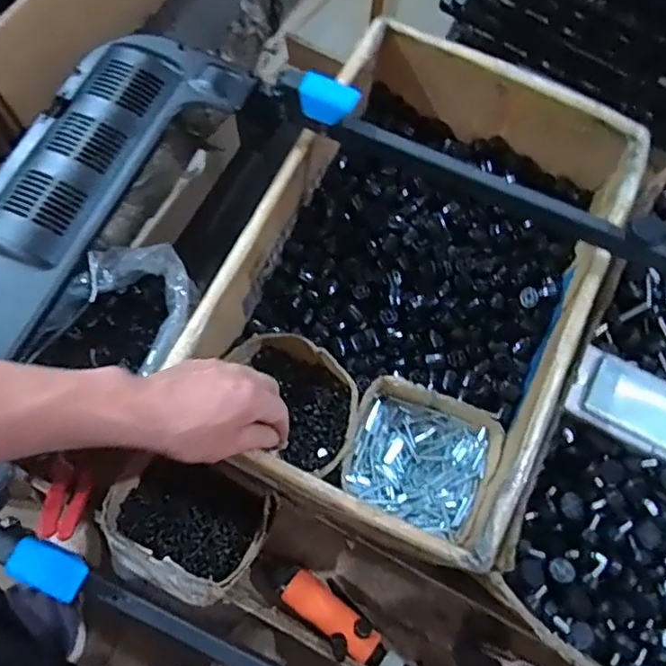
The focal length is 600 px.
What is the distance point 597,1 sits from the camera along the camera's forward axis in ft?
4.775

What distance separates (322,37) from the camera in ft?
3.883

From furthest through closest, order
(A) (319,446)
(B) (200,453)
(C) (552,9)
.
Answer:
(C) (552,9), (A) (319,446), (B) (200,453)

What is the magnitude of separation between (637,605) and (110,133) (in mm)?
716

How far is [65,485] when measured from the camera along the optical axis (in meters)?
0.712

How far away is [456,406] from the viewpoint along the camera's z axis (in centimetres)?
66.9

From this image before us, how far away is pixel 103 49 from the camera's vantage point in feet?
2.054

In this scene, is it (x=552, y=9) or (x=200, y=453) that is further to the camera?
(x=552, y=9)

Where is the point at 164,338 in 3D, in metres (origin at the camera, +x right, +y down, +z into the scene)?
(-0.164, 0.005, 0.590)

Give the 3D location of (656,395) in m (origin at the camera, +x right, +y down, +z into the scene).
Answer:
(0.377, 0.073, 0.703)

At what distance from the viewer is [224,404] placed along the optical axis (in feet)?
1.586

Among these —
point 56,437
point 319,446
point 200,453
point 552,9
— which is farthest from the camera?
point 552,9

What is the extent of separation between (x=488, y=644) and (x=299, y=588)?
0.759 feet

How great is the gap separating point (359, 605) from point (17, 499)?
1.380 ft

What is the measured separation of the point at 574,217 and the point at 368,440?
0.320 metres

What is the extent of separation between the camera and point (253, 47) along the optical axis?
28.25 inches

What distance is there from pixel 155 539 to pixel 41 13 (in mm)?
561

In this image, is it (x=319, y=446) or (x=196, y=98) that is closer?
(x=196, y=98)

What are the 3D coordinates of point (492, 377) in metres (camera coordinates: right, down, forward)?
(0.182, 0.051, 0.689)

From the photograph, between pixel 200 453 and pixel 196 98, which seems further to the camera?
pixel 196 98

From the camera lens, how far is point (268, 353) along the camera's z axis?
72.7 centimetres

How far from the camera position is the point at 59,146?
57.9 centimetres

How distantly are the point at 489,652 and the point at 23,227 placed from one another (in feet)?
2.207
